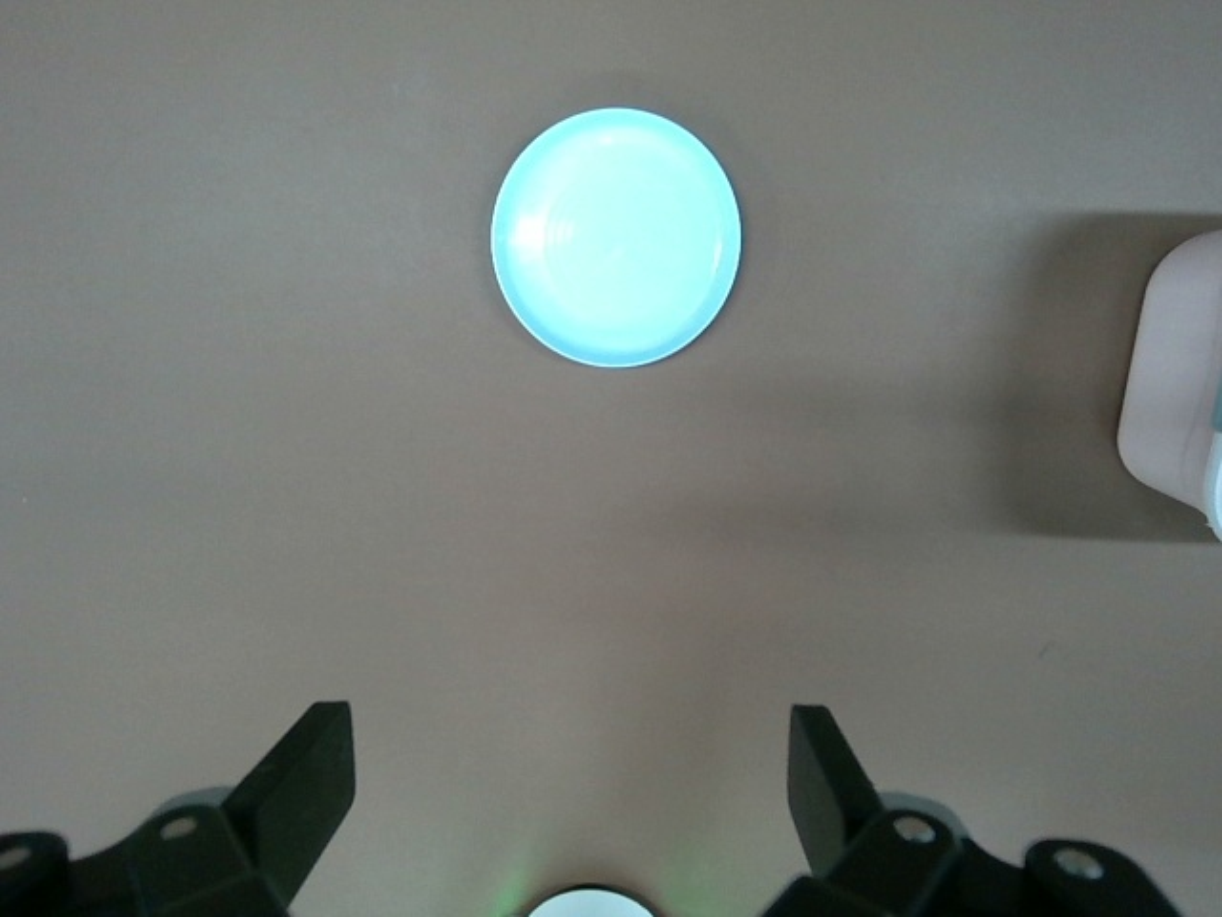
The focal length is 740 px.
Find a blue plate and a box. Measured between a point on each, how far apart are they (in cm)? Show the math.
Blue plate: at (615, 234), depth ≈ 55.9 cm
Box: at (1169, 392), depth ≈ 51.5 cm
Offset across the image ≈ 40.8 cm
Depth offset = 55.9 - 51.5 = 4.4 cm
Distance = sqrt(offset across the image^2 + depth offset^2) = sqrt(40.8^2 + 4.4^2) = 41.0 cm
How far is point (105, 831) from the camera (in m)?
0.695
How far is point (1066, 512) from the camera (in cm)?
61.0
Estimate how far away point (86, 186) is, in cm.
56.2
